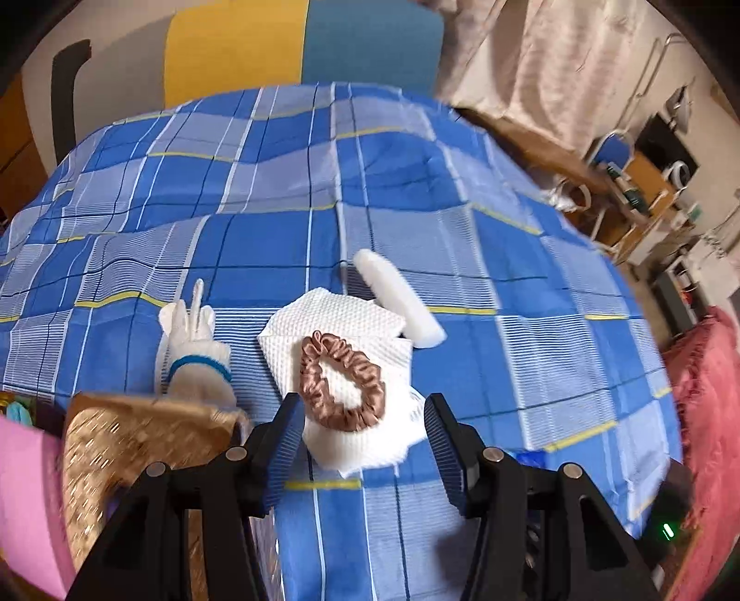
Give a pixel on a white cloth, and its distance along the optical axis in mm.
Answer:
(347,324), 217 mm

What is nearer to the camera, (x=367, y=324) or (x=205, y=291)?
(x=367, y=324)

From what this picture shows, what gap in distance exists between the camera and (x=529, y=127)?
0.764m

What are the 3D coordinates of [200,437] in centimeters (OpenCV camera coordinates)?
(-7.2, 5.0, 10.3)

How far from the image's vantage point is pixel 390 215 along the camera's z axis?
0.343 meters

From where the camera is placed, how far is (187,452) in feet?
0.319

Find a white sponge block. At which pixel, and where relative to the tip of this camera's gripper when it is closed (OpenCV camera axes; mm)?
(398, 298), offset (28, -54, 93)

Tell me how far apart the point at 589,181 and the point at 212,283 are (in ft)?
3.569

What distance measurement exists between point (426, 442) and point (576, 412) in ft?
0.636

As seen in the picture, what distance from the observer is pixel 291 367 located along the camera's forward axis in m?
0.201

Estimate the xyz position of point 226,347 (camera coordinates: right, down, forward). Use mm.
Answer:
(-103, 18, 196)

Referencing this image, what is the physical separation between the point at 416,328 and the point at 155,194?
430 mm

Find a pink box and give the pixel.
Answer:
(28,499)

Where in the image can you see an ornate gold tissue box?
[134, 458]

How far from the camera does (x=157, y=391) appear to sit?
18.7cm

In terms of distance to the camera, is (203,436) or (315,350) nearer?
(203,436)

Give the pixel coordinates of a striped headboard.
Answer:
(301, 46)

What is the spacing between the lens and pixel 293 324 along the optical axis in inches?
8.79

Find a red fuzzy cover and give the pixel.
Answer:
(708, 416)

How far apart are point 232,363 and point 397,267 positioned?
19.0cm

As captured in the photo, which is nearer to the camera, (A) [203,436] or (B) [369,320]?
(A) [203,436]

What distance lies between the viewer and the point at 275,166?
0.393m

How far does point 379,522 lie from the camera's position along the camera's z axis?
6.96 inches
